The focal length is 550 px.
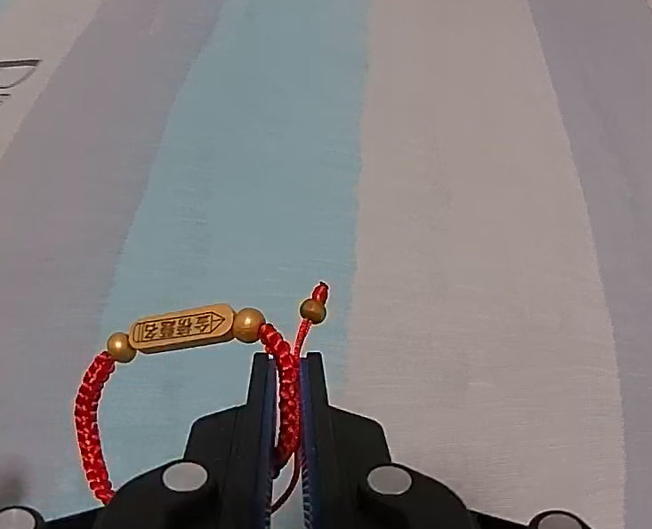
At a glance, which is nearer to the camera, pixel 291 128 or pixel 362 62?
pixel 291 128

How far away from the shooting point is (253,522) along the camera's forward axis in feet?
0.248

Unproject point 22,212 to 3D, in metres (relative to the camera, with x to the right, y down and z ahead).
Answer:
(-0.223, -0.037, 0.360)

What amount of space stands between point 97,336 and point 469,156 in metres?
0.262

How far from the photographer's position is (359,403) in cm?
26.9

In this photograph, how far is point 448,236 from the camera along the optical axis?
1.051 ft

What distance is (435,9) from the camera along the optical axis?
1.470 ft

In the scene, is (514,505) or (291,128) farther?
(291,128)

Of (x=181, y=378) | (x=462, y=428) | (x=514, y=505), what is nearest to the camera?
(x=514, y=505)

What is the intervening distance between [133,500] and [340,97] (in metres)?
0.361

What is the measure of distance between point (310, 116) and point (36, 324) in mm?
236

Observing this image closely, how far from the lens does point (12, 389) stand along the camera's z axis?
11.16 inches

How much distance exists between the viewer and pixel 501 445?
0.822 ft

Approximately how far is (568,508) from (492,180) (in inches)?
8.10

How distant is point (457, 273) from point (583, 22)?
1.001 ft

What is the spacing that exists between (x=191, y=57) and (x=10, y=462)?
35.1cm

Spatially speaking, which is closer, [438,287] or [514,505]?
[514,505]

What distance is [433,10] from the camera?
0.448 meters

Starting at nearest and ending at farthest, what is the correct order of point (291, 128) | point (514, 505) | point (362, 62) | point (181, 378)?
1. point (514, 505)
2. point (181, 378)
3. point (291, 128)
4. point (362, 62)

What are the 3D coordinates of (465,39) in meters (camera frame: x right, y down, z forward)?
(0.120, -0.187, 0.424)

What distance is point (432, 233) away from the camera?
32.2 centimetres

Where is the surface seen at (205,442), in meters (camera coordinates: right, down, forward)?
(-0.022, 0.033, 0.096)

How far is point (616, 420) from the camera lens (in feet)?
0.820
